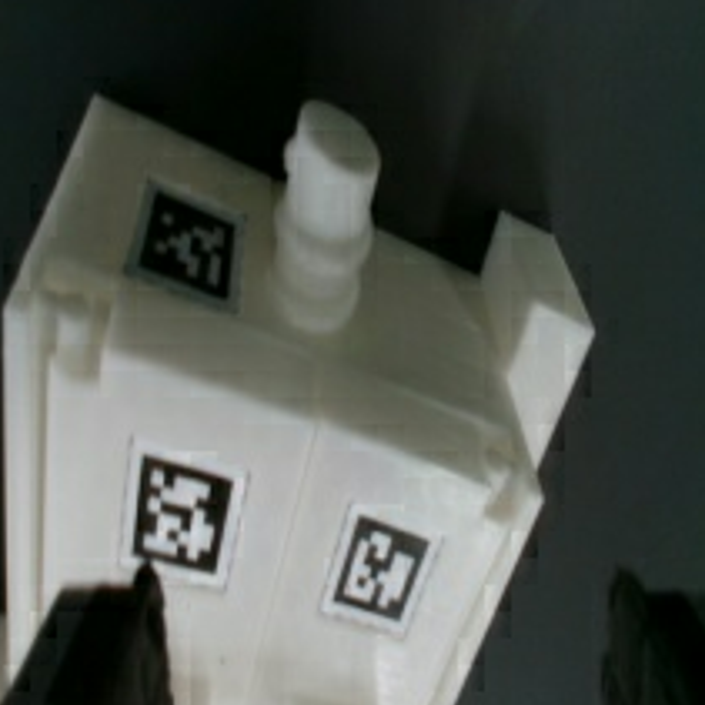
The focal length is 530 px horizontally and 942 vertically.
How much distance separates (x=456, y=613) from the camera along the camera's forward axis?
0.146m

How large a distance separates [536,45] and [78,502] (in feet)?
0.450

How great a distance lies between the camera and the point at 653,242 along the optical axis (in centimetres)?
18.0

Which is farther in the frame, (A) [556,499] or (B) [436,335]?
(A) [556,499]

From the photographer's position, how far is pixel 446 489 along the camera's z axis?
0.128 m

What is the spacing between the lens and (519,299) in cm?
15.3

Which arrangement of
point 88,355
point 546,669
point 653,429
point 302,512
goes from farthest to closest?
point 546,669 → point 653,429 → point 302,512 → point 88,355

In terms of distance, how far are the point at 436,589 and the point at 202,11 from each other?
0.106 m

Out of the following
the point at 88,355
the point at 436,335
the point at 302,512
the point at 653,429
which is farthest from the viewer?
the point at 653,429

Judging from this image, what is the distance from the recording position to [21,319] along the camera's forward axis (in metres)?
0.102

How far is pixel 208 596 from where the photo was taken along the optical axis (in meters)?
0.134

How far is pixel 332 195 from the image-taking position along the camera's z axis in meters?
0.119

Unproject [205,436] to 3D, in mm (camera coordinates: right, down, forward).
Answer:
(-32, 10, 116)

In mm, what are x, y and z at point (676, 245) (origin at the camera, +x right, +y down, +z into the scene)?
(111, -21, 181)

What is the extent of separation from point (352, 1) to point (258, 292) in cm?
5.2

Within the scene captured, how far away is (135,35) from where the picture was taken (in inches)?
5.52

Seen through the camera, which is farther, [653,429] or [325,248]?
[653,429]

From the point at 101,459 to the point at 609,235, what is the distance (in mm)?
158

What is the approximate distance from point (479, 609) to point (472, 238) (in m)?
0.066

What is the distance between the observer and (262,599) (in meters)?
0.137

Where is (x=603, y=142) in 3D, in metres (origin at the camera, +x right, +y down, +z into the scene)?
(0.078, -0.037, 0.165)

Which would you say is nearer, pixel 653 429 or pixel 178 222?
pixel 178 222
